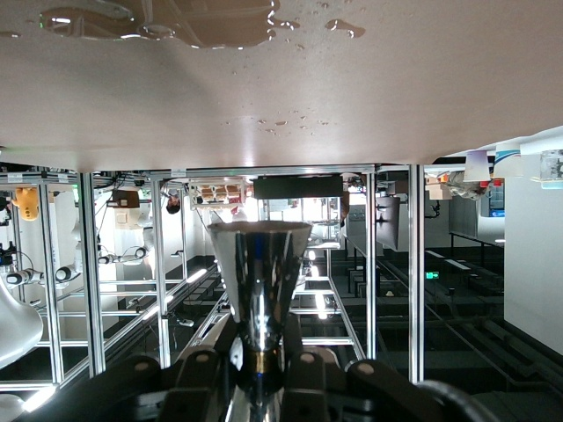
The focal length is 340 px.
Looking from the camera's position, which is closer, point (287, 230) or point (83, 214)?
point (287, 230)

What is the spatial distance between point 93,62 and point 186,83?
75 millimetres

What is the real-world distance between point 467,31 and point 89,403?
26.6 cm

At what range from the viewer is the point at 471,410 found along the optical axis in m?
0.089

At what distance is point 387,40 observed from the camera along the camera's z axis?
22.4 centimetres

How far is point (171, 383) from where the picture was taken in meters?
0.110

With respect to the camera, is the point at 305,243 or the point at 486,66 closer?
the point at 305,243

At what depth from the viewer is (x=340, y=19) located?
7.65 inches

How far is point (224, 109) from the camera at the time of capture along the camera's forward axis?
0.391 meters

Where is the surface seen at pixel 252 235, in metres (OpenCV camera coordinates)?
(-0.011, 0.007, 0.121)

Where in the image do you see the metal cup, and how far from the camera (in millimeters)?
[260, 280], 124 millimeters

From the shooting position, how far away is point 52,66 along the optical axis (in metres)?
0.248

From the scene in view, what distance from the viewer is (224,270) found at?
13.0 centimetres

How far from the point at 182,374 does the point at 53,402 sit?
34 mm

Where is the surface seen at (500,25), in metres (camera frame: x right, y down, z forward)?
(0.131, -0.116, 0.206)

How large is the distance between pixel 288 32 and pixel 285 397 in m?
0.198

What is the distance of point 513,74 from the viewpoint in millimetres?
298

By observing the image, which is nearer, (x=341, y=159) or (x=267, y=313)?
(x=267, y=313)
